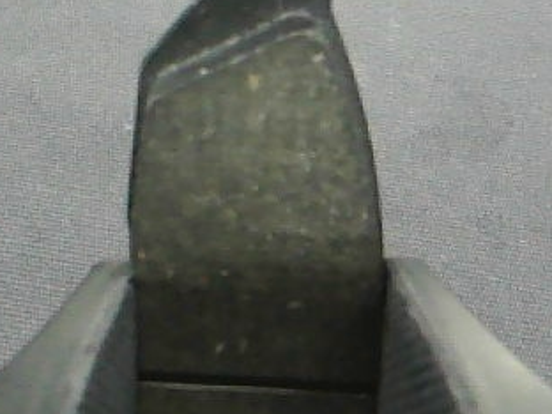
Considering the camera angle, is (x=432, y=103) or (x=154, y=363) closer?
(x=154, y=363)

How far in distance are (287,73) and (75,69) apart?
0.371 meters

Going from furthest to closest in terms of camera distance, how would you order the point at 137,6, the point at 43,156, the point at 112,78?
the point at 137,6 → the point at 112,78 → the point at 43,156

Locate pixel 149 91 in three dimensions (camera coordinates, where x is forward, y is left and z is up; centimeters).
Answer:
(11.6, 1.7, 1.6)

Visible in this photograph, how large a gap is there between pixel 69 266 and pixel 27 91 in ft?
0.378

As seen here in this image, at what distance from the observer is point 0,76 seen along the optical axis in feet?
1.510

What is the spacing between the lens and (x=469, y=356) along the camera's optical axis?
0.093 m

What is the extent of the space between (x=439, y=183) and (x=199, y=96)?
1.033ft

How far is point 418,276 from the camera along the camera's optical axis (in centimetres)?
11.0

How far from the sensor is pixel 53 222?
40.4cm

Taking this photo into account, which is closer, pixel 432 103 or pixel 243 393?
pixel 243 393

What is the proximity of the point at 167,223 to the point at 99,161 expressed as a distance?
1.039 ft

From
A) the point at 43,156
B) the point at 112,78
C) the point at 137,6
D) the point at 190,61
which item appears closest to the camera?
the point at 190,61

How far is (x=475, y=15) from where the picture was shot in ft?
1.609

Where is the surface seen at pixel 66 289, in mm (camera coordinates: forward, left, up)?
(383, 91, -35)

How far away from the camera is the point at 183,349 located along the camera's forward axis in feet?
0.402

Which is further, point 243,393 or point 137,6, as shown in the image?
point 137,6

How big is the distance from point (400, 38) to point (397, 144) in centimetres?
7.9

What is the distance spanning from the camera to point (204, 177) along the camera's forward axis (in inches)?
4.59

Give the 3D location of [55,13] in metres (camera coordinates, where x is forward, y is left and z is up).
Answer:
(0.492, 0.127, 0.111)

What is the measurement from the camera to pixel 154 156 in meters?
0.116

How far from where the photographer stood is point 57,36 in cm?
48.1
